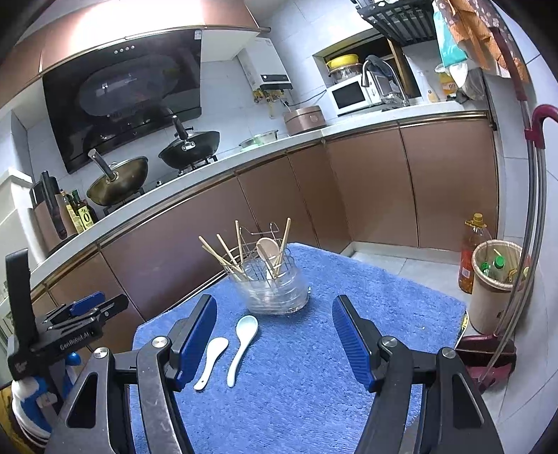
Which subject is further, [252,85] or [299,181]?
[252,85]

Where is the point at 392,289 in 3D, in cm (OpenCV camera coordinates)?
(21.6, 11.4, 36.0)

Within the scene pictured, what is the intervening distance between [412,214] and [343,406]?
1.010 m

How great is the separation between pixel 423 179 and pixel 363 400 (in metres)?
0.961

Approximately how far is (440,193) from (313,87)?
1310 millimetres

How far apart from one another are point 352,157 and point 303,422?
113.9 cm

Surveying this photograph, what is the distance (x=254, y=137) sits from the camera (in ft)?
4.134

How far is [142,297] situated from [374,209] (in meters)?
1.171

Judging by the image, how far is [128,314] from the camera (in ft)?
1.829

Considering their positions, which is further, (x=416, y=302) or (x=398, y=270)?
(x=398, y=270)

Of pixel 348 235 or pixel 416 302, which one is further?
pixel 348 235

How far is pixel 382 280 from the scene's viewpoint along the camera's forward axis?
395 millimetres

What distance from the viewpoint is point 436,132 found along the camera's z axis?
685 mm

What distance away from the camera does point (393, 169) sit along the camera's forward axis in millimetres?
938

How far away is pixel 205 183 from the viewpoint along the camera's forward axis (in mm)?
739

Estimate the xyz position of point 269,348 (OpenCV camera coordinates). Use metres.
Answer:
(-0.016, 0.213, 0.342)

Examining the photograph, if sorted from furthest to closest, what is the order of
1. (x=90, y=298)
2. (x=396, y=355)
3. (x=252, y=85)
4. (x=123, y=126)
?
(x=252, y=85)
(x=123, y=126)
(x=90, y=298)
(x=396, y=355)

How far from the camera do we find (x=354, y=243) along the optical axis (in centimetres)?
135.1

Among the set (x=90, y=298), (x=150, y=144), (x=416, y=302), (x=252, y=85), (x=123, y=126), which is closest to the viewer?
(x=90, y=298)

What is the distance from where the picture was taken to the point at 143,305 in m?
0.595

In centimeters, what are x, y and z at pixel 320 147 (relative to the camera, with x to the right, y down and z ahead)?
(23.0, -44.1, 113.3)

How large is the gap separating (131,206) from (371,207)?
113.1 centimetres

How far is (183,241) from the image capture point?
0.695 metres
